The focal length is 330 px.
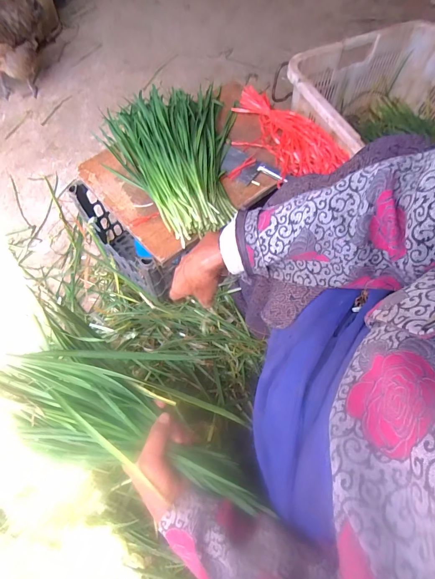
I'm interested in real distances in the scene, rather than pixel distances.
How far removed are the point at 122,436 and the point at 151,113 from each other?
70.8 centimetres

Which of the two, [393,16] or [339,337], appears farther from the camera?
[393,16]

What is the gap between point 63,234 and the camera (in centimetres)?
106.0

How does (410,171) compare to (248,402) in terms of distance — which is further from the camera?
(248,402)

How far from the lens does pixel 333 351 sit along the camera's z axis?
372mm

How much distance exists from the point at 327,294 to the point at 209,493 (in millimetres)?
277

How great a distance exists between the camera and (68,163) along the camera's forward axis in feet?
4.037

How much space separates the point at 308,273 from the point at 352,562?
0.291 meters

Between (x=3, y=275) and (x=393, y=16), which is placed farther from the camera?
(x=393, y=16)

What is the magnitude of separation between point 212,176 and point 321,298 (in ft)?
1.358

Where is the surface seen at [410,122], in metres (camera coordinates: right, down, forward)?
(0.645, -0.561, 1.093)

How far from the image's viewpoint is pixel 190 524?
1.165ft

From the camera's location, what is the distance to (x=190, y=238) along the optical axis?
0.680 meters

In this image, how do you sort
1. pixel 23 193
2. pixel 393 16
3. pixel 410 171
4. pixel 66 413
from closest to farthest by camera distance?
pixel 410 171
pixel 66 413
pixel 23 193
pixel 393 16

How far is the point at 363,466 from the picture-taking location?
202mm

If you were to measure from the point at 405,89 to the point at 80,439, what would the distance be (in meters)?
1.295

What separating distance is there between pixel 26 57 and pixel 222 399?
1.488m

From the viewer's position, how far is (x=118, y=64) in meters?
1.562

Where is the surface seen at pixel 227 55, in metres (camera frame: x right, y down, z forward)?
(0.047, -1.116, 1.555)

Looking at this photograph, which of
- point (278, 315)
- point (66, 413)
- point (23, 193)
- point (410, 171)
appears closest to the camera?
point (410, 171)

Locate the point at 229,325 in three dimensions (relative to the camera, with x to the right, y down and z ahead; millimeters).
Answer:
(30, 87, 788)

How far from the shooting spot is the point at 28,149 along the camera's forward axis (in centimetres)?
126.5

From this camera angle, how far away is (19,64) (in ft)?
4.127
